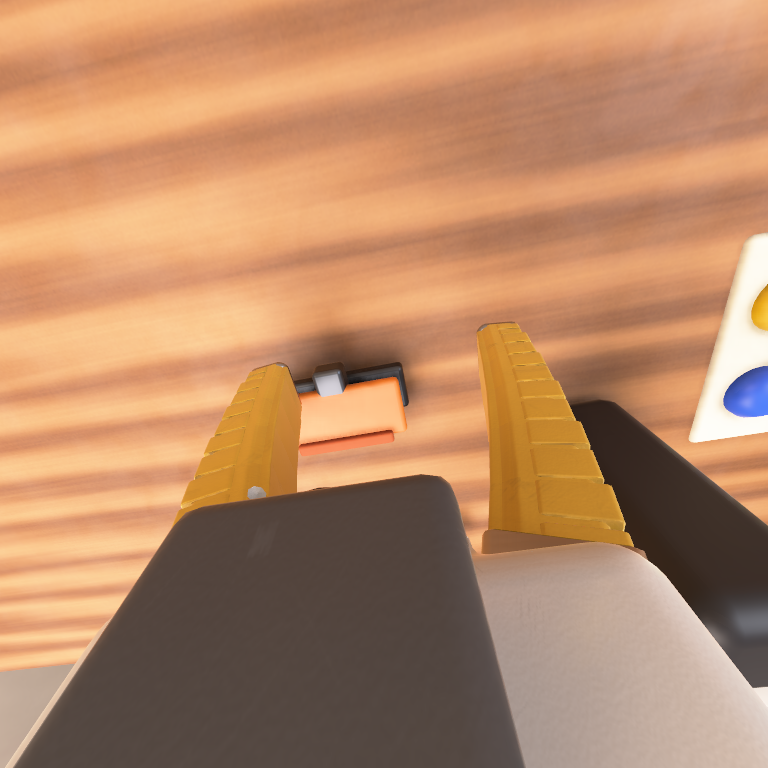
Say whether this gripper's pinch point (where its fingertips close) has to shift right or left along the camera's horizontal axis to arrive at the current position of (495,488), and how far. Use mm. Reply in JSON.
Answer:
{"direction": "right", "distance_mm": 25}

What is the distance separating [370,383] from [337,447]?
0.047m

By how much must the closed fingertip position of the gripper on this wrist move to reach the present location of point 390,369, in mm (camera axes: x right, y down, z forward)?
(4, -2, 32)

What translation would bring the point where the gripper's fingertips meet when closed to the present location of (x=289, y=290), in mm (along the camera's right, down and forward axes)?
(-54, -47, 19)

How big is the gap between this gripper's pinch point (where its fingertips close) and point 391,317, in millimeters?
42

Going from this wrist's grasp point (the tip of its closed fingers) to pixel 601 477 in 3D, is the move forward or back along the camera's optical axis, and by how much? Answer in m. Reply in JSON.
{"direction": "back", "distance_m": 0.101}

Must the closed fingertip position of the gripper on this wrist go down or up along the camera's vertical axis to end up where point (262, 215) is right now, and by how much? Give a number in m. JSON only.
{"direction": "up", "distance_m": 0.080}

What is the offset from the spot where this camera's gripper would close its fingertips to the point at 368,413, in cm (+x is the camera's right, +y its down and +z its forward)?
(-0.9, 2.5, 2.7)

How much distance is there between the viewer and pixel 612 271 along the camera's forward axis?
18.4cm

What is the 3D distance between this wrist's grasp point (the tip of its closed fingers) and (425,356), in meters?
0.047

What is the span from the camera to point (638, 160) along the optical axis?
0.160 metres

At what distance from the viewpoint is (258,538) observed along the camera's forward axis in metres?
0.031

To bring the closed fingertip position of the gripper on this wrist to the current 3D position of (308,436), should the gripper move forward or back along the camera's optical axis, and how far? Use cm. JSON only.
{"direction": "forward", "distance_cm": 3.4}

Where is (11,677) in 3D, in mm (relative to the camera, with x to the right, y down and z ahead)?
(-1272, 1002, 1121)

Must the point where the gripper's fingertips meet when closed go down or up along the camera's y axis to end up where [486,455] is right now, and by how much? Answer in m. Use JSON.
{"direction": "down", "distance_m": 0.060}

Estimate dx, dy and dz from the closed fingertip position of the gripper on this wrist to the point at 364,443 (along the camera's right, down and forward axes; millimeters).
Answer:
(-12, 43, 32)

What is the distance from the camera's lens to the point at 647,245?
0.178m

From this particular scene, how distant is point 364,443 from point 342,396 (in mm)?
33

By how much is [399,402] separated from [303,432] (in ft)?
0.204

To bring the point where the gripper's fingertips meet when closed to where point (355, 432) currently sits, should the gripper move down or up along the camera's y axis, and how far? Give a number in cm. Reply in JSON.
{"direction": "down", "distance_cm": 3.7}
